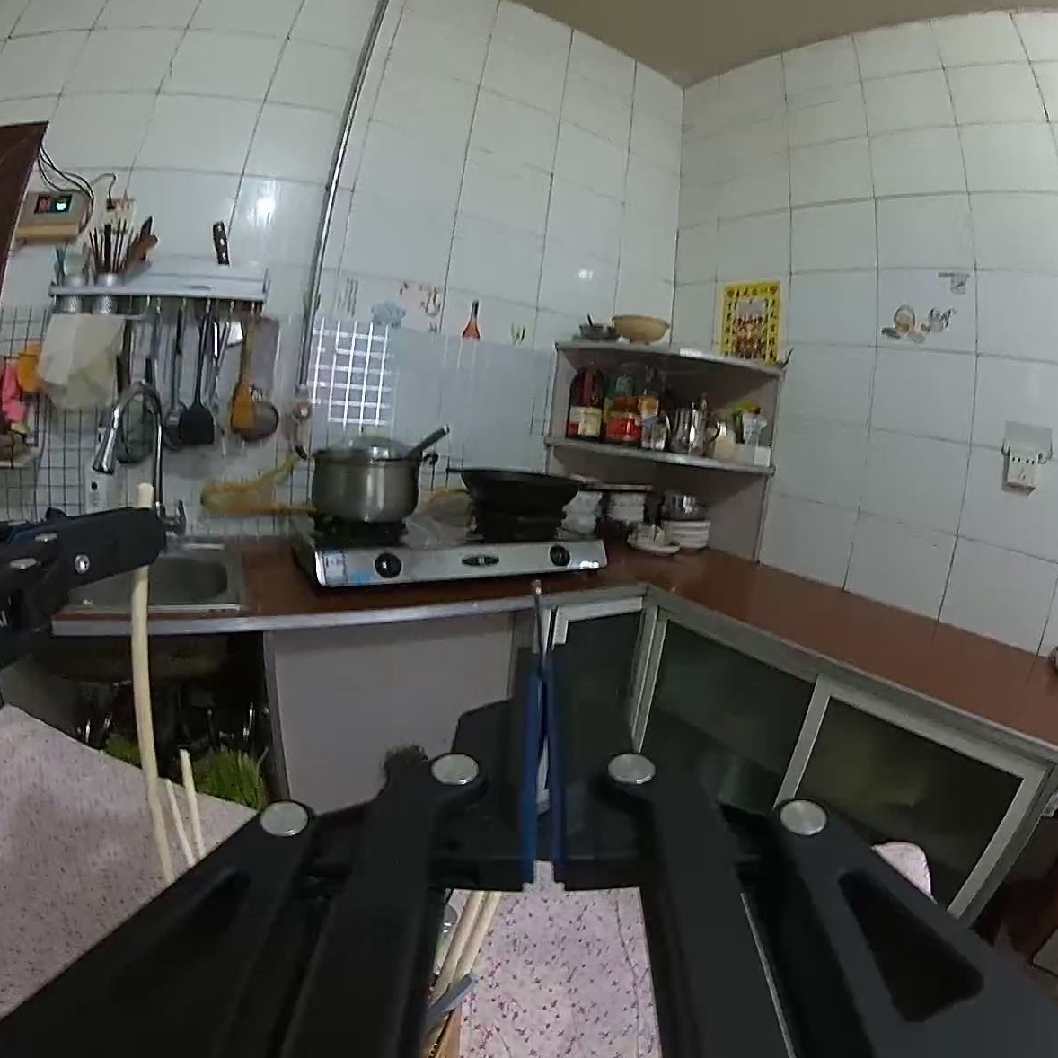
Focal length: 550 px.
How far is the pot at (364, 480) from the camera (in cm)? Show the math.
True size ~ 18.7 cm
Edge pixels: (376, 436), (388, 521)
Size in pixels = sqrt((388 - 376)**2 + (521 - 436)**2) = 86 px
Distance = focal length * true size / size in pixels = 550 * 18.7 / 86 = 119.6 cm
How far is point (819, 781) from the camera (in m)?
0.978
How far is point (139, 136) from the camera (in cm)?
92.8
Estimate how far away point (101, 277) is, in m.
0.930
